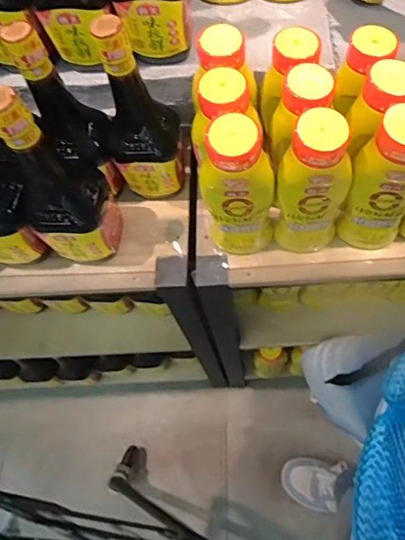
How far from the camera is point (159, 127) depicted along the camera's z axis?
52.4cm

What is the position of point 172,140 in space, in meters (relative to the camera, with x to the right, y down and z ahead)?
(-0.037, -0.166, 0.558)

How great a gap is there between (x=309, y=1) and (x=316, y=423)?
43.23 inches

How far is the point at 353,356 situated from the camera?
0.772 m

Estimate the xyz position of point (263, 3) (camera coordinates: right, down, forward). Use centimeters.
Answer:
(8.5, -37.7, 57.4)

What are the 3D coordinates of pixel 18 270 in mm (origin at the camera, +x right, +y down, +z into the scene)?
(-232, -7, 614)

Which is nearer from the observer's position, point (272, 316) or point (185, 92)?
point (185, 92)

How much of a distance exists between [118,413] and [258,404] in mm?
393

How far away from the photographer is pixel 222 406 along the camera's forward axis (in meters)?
1.369

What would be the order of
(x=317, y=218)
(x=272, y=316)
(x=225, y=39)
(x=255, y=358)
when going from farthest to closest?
(x=255, y=358)
(x=272, y=316)
(x=317, y=218)
(x=225, y=39)

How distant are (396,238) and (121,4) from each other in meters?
0.443

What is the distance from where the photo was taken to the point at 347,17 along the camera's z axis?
0.544 m

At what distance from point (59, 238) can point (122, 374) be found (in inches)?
28.65

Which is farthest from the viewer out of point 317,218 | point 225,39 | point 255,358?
point 255,358

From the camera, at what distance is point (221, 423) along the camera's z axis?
1.360 m

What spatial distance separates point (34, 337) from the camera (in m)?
0.965

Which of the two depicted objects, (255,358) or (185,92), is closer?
(185,92)

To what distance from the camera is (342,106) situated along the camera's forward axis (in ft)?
1.602

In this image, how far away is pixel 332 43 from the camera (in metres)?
0.534

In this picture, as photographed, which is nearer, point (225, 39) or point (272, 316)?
point (225, 39)

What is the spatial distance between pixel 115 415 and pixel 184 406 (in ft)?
0.633

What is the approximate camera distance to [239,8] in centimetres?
56.9

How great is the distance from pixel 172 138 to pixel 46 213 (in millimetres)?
173
